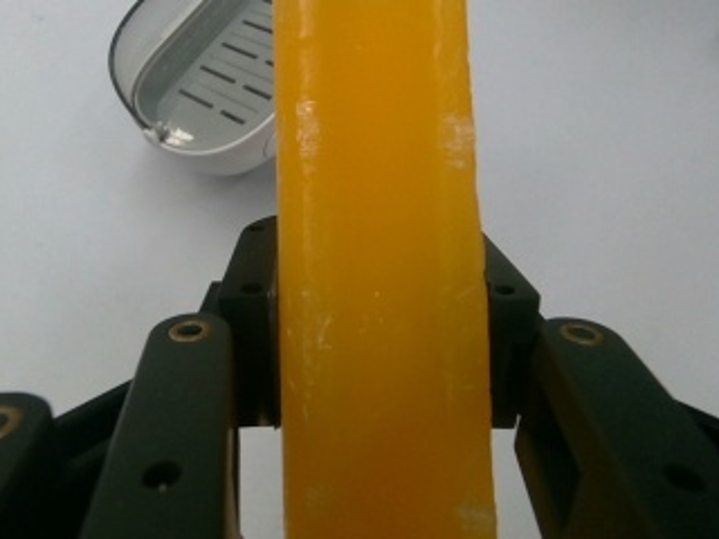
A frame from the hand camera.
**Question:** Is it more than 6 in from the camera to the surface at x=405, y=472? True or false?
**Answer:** False

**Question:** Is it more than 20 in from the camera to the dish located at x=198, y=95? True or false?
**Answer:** False

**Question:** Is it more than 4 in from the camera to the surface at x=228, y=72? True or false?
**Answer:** True

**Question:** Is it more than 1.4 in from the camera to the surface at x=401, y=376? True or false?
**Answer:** True

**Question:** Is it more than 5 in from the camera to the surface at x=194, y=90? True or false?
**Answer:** True

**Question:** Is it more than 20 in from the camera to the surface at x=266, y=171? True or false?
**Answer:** False

